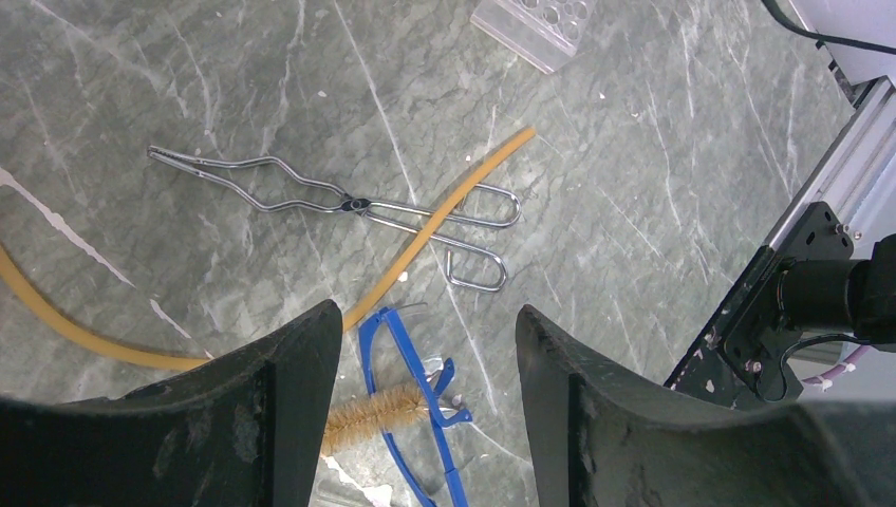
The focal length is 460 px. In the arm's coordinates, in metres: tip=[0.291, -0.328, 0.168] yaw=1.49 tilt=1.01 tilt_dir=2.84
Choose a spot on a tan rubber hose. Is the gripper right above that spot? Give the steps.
Tan rubber hose: at (97, 343)
Spot straight below the gripper: (356, 302)
Gap right in the image ≈ -0.141 m
Gap up in the image ≈ -0.024 m
Image right, in the arm's axes = (cos(yaw), sin(yaw)) = (cos(1.49), sin(1.49)) = (0.081, 0.997)
Image up, in the arm's axes = (-sin(yaw), cos(yaw)) = (-0.997, 0.081)
Move = gap right × image right + gap up × image up = -0.141 × (0.081, 0.997) + (-0.024) × (-0.997, 0.081) = (0.013, -0.143) m
Target = tip + move = (0.291, -0.328) + (0.013, -0.143) = (0.304, -0.471) m
Length of the move = √(0.013² + (-0.143)²) = 0.144 m
Lined up (within 0.02 m)? 0.144 ≥ 0.02, so no
